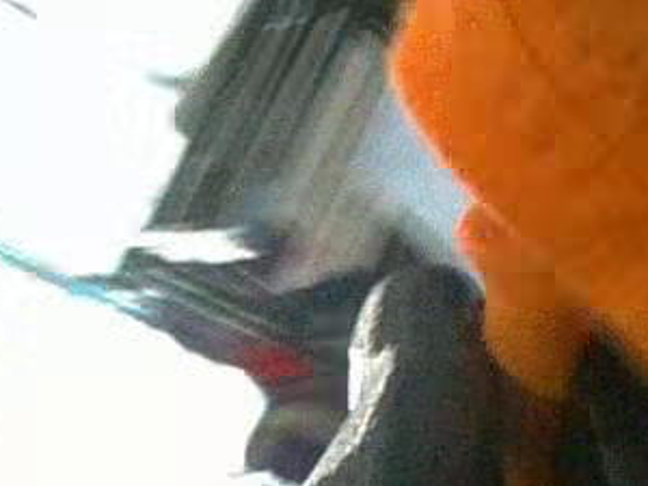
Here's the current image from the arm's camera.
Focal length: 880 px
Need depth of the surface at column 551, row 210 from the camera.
Depth: 57 millimeters.
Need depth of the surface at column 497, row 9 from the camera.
Depth: 54 millimeters.
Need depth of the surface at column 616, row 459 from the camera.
Depth: 59 millimeters.
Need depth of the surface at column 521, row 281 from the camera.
Depth: 67 millimeters.
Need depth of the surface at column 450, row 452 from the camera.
Depth: 62 millimeters.
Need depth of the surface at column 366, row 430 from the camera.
Depth: 64 millimeters.
